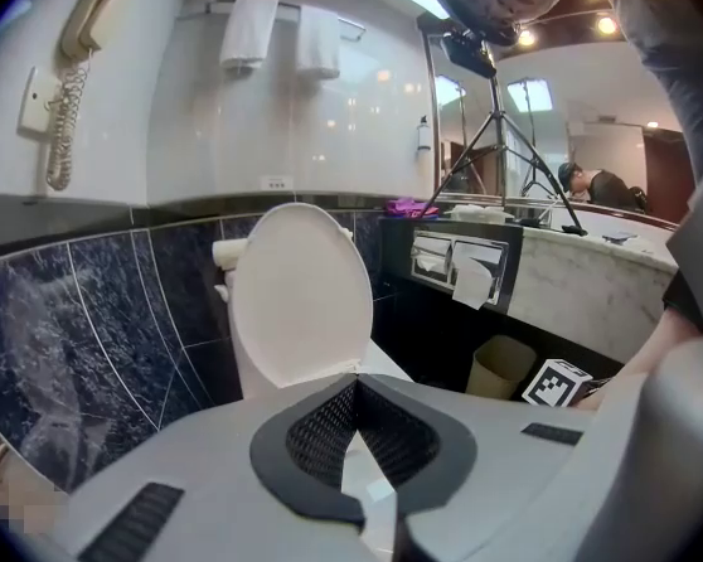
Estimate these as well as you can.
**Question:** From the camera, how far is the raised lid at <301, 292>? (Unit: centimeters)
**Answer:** 45.4 cm

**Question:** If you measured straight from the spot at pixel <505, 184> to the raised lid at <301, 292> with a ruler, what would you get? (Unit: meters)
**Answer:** 0.989 m

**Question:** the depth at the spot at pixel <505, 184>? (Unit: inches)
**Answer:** 26.8 in

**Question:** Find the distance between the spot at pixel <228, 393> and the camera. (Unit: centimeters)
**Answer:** 65.4 cm

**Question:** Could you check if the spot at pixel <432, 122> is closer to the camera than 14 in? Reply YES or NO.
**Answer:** NO

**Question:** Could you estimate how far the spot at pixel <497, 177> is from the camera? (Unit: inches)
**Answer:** 28.9 in

